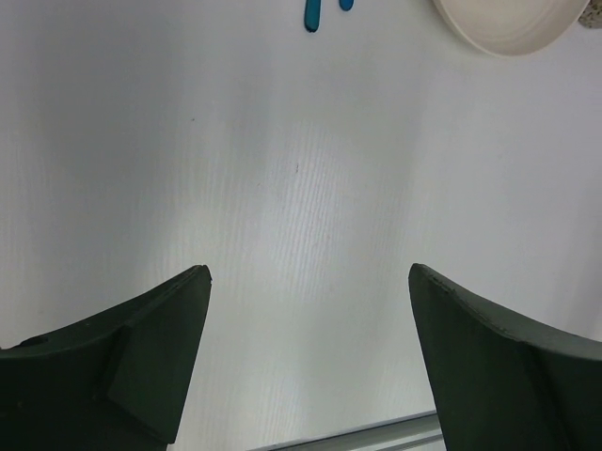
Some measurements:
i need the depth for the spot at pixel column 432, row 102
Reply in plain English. Its depth is about 0.319 m.
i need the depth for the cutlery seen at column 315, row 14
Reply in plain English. Its depth is about 0.260 m.
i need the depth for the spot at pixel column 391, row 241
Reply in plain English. Its depth is about 0.344 m.
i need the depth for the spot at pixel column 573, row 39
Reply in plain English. Its depth is about 0.362 m.
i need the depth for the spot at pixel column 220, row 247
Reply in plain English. Its depth is about 0.285 m.
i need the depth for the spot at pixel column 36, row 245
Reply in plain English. Its depth is about 0.238 m.
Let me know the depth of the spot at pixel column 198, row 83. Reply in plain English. I'd estimate 0.248 m.
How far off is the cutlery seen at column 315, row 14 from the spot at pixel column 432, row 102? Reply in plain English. The distance is about 0.127 m.
